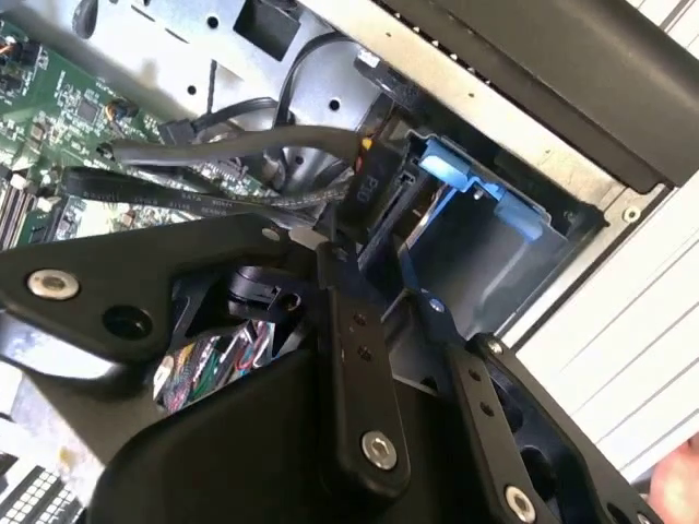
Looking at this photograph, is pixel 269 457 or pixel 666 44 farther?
pixel 666 44

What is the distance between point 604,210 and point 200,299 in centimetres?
11.9

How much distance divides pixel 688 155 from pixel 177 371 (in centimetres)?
25.6

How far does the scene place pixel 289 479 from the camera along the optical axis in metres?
0.061

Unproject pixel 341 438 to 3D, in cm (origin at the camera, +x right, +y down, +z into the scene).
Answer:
(-0.1, 2.6, 6.3)

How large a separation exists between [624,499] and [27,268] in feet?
0.366

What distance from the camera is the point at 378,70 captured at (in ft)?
0.477

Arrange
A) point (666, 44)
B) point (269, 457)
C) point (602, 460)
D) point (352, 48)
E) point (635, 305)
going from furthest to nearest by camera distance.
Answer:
point (635, 305)
point (352, 48)
point (666, 44)
point (602, 460)
point (269, 457)

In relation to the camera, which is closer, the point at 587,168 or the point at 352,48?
the point at 587,168

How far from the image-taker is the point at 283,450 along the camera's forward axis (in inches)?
2.54

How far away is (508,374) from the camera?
0.347ft

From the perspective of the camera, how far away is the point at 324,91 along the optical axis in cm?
18.8

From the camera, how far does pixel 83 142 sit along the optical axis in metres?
0.282

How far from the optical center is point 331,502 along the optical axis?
0.199 ft

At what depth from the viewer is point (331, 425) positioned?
0.066 metres

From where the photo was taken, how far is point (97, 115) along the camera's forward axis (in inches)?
10.85

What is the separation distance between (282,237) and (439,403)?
0.055 meters

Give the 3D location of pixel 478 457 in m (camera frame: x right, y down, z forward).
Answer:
(0.021, 0.032, 0.070)

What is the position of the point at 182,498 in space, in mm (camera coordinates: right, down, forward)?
(-20, 29, 53)

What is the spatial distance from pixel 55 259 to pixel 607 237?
14.4cm

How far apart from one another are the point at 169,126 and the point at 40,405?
0.719 feet

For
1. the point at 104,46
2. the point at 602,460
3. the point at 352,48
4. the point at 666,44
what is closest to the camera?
the point at 602,460
